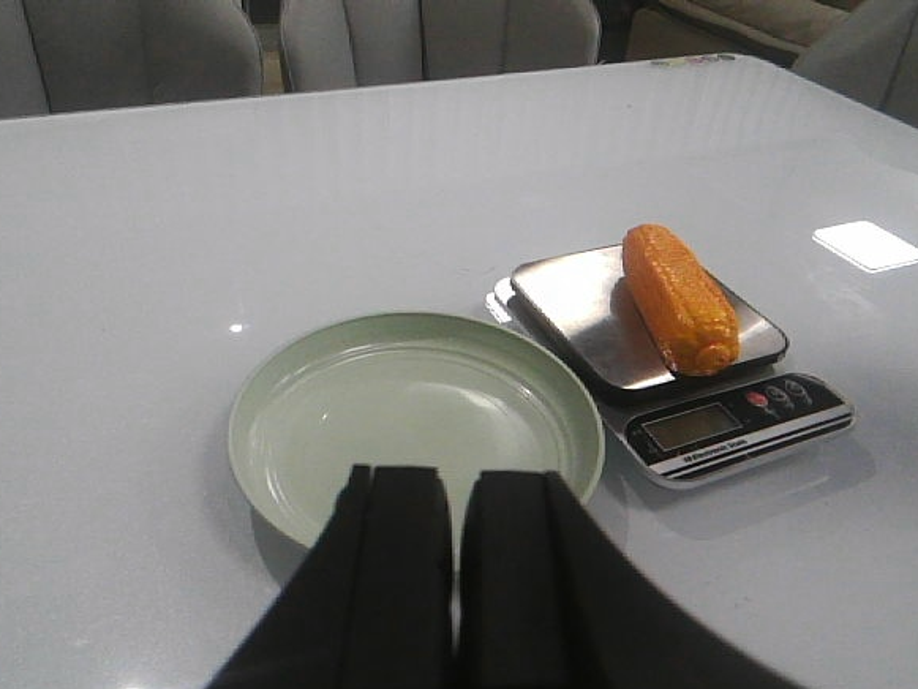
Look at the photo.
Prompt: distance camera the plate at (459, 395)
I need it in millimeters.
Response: 461 millimeters

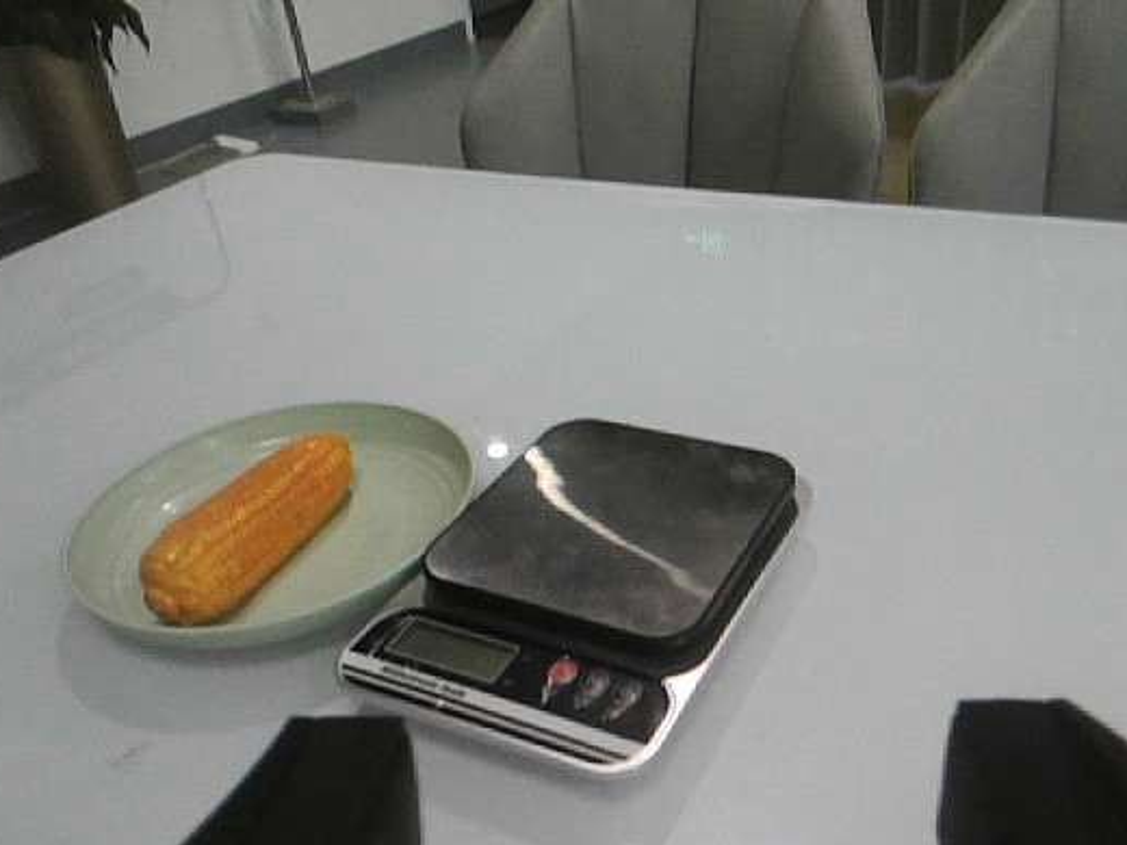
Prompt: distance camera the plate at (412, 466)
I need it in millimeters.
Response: 592 millimeters

